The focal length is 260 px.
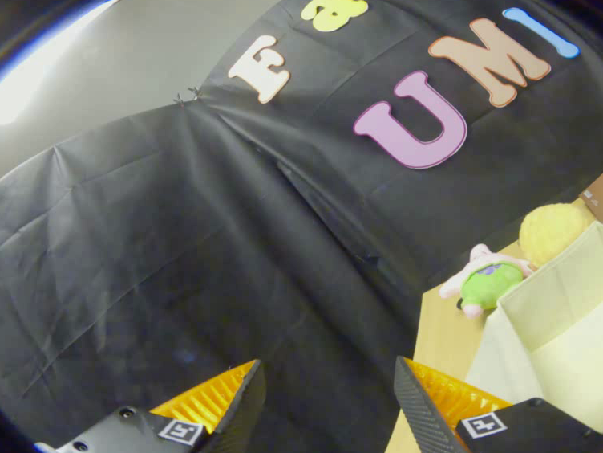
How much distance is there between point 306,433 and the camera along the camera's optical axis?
20.55 inches

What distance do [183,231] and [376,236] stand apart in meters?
0.643

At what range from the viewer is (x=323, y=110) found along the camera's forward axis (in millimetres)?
856

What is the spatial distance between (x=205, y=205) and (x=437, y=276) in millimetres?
866

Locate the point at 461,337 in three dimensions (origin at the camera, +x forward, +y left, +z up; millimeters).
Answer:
(479, -371, -290)

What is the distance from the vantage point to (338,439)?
20.92 inches

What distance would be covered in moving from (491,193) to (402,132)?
36.3cm

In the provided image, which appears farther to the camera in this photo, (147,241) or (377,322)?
(377,322)

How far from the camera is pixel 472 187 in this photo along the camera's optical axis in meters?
0.697

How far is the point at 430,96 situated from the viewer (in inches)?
25.69

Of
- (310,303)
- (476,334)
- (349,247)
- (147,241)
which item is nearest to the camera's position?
(476,334)

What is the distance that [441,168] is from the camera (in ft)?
2.405

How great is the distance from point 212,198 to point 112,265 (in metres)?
0.401

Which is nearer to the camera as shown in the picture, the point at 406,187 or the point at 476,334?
the point at 476,334

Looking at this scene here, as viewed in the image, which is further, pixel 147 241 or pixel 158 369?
pixel 147 241

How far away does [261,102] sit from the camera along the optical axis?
37.80 inches

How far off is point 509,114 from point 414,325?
36.89 inches

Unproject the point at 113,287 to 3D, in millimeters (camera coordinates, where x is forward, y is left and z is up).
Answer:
(571, 527, -165)

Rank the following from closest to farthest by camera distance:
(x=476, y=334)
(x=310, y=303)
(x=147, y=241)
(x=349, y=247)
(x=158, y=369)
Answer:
(x=476, y=334)
(x=158, y=369)
(x=147, y=241)
(x=310, y=303)
(x=349, y=247)

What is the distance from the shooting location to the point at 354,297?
2.748 feet

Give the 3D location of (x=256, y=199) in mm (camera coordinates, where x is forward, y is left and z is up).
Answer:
(907, 159, 109)

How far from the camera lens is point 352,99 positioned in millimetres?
789

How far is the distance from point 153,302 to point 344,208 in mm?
703
